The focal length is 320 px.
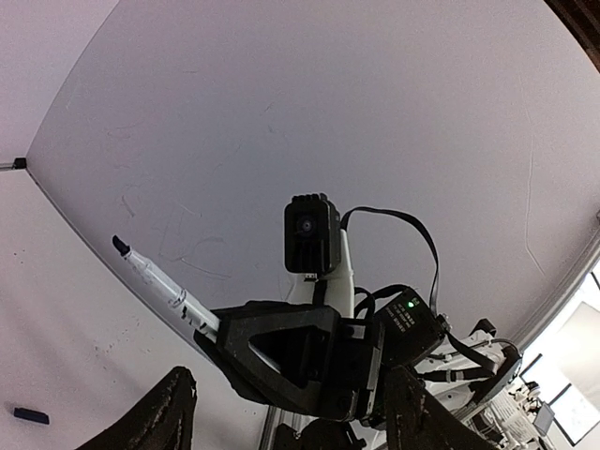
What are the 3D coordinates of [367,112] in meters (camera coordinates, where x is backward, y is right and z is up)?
(-0.477, 0.119, 0.170)

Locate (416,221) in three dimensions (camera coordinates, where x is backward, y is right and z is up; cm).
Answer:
(-49.7, 20.5, -0.4)

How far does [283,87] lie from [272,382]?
0.450 m

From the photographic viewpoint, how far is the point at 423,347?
0.769 feet

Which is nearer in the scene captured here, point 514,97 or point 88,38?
point 514,97

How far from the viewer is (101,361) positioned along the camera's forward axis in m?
0.367

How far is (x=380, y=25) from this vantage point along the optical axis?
44.6 centimetres

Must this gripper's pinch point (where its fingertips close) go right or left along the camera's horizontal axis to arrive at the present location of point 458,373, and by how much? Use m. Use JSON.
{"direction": "right", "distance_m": 0.198}

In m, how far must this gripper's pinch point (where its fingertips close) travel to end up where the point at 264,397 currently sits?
0.067

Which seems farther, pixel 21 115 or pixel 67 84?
pixel 67 84

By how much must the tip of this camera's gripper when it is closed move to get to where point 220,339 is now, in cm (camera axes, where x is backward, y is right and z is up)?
(-3.1, -3.0, 0.1)

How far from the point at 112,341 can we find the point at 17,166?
0.462 m

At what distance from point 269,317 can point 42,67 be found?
640 mm

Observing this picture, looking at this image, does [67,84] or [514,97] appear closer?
[514,97]

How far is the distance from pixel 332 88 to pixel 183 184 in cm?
29.5

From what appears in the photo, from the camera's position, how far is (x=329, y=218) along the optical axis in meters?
0.208

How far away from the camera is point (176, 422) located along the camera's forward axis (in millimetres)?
76

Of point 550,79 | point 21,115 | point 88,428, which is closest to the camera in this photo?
point 88,428

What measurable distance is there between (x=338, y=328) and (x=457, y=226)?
401 millimetres

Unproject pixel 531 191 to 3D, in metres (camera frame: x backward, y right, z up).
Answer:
(-0.465, 0.433, 0.050)

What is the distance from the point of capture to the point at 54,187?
54.5 cm

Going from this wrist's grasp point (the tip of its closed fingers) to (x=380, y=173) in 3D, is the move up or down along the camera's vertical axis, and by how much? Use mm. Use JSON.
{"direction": "up", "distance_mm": 124}

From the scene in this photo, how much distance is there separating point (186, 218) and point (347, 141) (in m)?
0.300

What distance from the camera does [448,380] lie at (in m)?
0.304

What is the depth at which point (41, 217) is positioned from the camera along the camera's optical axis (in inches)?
18.53

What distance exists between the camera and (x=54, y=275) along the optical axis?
0.411 metres

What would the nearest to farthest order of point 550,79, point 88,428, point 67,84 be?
1. point 88,428
2. point 550,79
3. point 67,84
